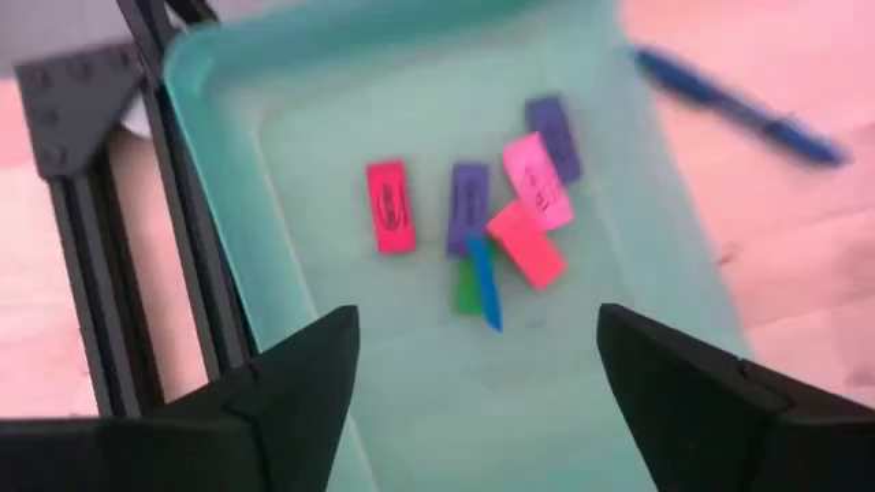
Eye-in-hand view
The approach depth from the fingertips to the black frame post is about 11.6 centimetres.
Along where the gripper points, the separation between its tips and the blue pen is 16.7 centimetres.
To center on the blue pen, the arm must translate right.
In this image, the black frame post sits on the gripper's left.
